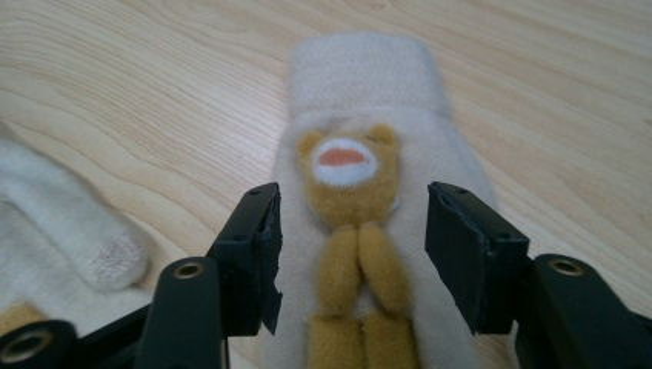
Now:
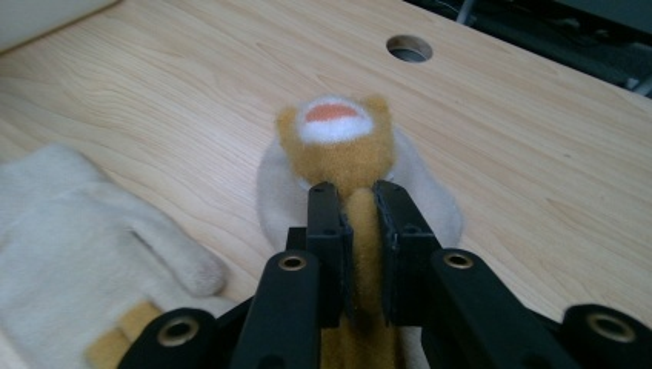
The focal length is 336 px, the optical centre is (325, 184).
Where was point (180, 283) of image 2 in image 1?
[78, 273]
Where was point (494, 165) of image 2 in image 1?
[556, 77]
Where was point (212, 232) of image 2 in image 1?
[141, 197]
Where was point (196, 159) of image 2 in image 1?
[126, 99]
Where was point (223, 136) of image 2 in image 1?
[166, 66]
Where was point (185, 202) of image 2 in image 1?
[107, 157]
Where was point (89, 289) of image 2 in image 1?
out of view
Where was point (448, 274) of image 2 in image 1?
on the gripper
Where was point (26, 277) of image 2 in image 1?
out of view
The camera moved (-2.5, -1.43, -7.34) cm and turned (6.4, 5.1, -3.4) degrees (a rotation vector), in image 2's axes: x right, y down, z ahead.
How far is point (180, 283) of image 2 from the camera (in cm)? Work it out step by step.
In image 1: (78, 273)
Lens distortion: small
With the camera's turn undone = (78, 273) rotated by (-6.4, -5.1, 3.4) degrees = (11, 305)
Disparity in x = 11 - 180 = -169 px
Pixels from centre = 11 - 325 = -314 px
Depth = (focal length * move right - pixels from centre * move ahead) / disparity = (336 * (-2.5) - (-314) * (-7.34)) / (-169) = (-840 - 2304.76) / (-169) = -3144.76 / (-169) = 18.6 cm
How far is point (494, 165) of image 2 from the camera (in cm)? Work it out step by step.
In image 1: (556, 77)
Lens distortion: small
With the camera's turn undone = (556, 77) rotated by (-6.4, -5.1, 3.4) degrees = (514, 133)
Disparity in y = 133 - 165 = -32 px
Pixels from centre = 133 - 184 = -51 px
Depth = (focal length * move down - pixels from centre * move ahead) / disparity = (336 * (-1.43) - (-51) * (-7.34)) / (-32) = (-480.48 - 374.34) / (-32) = -854.82 / (-32) = 26.7 cm
